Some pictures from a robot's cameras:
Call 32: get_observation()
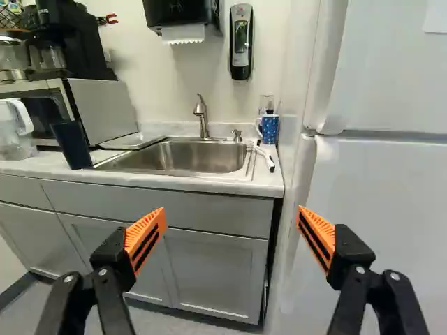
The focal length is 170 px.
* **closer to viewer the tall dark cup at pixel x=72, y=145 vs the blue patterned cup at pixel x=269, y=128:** the tall dark cup
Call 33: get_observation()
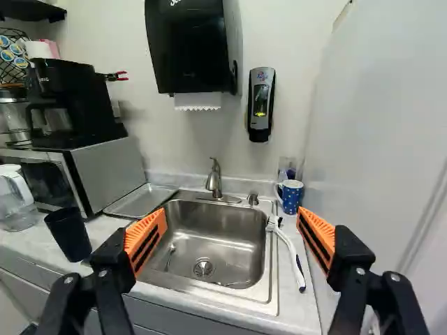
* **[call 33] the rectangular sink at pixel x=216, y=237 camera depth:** 89.9 centimetres
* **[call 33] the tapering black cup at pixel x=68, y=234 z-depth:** 51.6 centimetres
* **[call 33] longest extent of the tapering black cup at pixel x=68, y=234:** 18.9 centimetres
